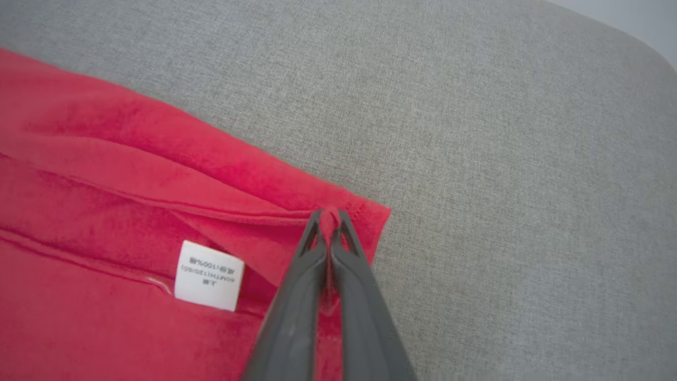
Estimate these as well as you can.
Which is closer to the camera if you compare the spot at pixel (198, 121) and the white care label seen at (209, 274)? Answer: white care label seen at (209, 274)
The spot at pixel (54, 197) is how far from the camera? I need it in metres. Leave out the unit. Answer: 0.12
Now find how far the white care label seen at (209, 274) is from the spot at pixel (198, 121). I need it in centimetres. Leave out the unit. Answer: 8
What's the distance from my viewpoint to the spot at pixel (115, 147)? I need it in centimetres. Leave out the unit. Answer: 12
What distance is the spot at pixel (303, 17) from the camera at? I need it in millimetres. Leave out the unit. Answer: 179
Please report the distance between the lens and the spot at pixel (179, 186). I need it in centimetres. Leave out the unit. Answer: 12
